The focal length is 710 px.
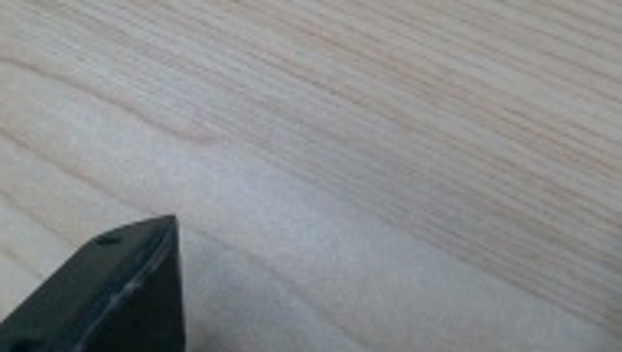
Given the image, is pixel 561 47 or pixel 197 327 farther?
pixel 561 47

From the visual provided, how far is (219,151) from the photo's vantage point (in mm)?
125

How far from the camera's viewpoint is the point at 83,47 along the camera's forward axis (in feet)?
0.459

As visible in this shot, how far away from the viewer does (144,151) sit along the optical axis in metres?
0.126

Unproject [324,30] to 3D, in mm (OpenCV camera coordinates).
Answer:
(3, -27, 138)

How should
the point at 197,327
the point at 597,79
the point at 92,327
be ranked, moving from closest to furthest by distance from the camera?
the point at 92,327
the point at 197,327
the point at 597,79

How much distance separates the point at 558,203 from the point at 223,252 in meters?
0.056

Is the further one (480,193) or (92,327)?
(480,193)

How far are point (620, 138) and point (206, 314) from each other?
0.250 ft

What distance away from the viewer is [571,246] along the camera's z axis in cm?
11.1

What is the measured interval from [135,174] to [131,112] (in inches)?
0.53

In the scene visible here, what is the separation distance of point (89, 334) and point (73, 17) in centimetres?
9.5

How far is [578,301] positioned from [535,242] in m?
0.012

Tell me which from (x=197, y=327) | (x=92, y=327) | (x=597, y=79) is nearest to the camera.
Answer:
(x=92, y=327)

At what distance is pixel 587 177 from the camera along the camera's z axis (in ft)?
0.384

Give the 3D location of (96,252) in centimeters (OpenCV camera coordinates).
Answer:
(-2.4, 0.9, 8.1)

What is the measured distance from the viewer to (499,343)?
10.3cm

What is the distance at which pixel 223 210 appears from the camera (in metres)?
0.118

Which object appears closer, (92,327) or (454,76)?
(92,327)

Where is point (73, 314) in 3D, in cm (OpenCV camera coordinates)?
(-2.2, 1.3, 6.6)

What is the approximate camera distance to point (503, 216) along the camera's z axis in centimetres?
11.4

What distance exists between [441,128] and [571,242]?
30mm

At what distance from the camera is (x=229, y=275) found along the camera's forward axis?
0.367 feet
